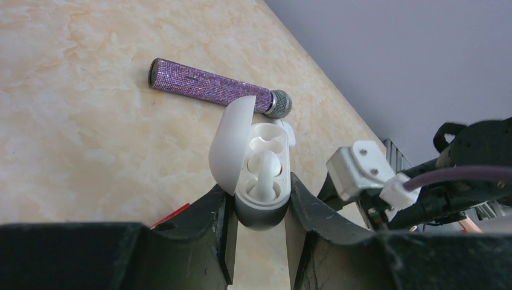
Which is more close to camera, the white charging case @ (x=244, y=141) or the purple microphone @ (x=173, y=78)?
[A] the white charging case
[B] the purple microphone
[A] the white charging case
What's the straight distance from the purple microphone @ (x=173, y=78) over to the white charging case @ (x=244, y=141)?
[A] 12 centimetres
[B] 3 centimetres
[C] 6 centimetres
[D] 25 centimetres
[D] 25 centimetres
longest dimension the white charging case @ (x=244, y=141)
[A] 13 centimetres
[B] 6 centimetres
[C] 27 centimetres
[B] 6 centimetres
